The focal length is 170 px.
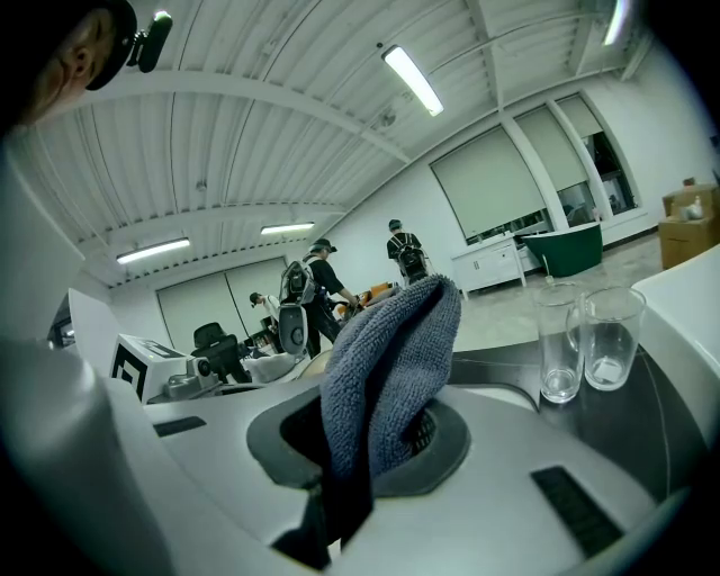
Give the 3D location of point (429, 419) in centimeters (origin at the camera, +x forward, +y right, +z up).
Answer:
(7.0, 3.5, -6.7)

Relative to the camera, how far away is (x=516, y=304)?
65.23 inches

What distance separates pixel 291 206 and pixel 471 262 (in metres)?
3.371

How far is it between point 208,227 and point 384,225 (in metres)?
3.546

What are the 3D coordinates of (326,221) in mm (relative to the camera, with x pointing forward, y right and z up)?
(4538, -971, 1859)

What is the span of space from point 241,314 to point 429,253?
4.650 metres

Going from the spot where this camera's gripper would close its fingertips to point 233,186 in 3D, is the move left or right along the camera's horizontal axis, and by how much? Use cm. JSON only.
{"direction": "left", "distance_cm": 179.0}

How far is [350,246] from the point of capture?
4.429 m

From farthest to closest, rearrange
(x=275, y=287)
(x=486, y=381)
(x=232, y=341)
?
(x=275, y=287), (x=232, y=341), (x=486, y=381)

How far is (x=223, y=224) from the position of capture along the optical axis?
252.2cm

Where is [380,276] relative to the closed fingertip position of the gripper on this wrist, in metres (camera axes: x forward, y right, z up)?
(3.994, 0.478, 0.323)

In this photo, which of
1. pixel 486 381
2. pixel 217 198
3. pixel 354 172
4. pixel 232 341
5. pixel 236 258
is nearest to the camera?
pixel 486 381

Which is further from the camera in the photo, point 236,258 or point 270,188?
point 236,258

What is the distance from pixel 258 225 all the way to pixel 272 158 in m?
1.823

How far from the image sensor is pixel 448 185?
8.886ft

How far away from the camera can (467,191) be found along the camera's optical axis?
2.543 meters

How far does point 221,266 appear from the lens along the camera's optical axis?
3.484m

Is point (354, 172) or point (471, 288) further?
point (354, 172)

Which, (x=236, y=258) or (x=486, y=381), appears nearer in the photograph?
(x=486, y=381)

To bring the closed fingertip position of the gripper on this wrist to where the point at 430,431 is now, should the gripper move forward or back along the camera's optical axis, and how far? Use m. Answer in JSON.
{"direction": "back", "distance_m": 0.037}

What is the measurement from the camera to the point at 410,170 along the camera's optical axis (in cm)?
300.5

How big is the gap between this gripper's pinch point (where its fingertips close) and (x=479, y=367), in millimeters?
289

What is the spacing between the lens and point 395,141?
2290 millimetres

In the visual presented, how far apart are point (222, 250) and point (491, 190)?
18.683 ft

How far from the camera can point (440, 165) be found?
266.7 cm

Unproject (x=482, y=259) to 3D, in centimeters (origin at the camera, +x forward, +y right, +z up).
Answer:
(226.1, 184.0, 42.7)

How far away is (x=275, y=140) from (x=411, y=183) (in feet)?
8.528
